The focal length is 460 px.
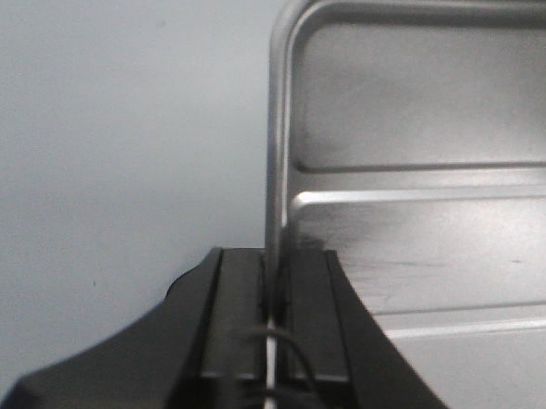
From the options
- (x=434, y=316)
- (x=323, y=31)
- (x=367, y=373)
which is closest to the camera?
(x=367, y=373)

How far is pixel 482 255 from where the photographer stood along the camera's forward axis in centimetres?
15.9

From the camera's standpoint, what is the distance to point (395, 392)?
6.7cm

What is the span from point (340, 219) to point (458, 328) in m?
0.065

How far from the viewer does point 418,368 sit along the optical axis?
16.6cm

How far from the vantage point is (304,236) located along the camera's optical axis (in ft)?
0.443

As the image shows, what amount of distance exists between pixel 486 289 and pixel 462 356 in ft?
0.086

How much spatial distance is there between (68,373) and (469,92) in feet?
0.416

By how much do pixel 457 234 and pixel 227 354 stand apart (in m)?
0.107

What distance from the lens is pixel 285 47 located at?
0.111m

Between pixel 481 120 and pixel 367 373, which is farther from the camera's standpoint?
pixel 481 120

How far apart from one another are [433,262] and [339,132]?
0.058 metres

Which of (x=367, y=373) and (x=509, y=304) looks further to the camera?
(x=509, y=304)

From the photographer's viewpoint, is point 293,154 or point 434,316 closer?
point 293,154

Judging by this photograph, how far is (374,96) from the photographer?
5.16 inches

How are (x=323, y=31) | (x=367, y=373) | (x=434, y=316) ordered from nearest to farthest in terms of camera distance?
(x=367, y=373), (x=323, y=31), (x=434, y=316)

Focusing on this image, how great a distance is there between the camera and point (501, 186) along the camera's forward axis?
0.151 meters

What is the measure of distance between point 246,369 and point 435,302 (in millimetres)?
113

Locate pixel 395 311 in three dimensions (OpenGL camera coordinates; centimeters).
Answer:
(4.2, -3.7, -16.1)

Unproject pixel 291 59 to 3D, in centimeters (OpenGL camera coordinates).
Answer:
(0.5, 3.6, -11.3)

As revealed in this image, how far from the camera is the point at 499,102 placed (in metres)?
0.140

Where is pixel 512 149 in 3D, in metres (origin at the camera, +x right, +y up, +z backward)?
(0.076, 0.018, -0.148)

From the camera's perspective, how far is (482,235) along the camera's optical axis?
0.156 meters
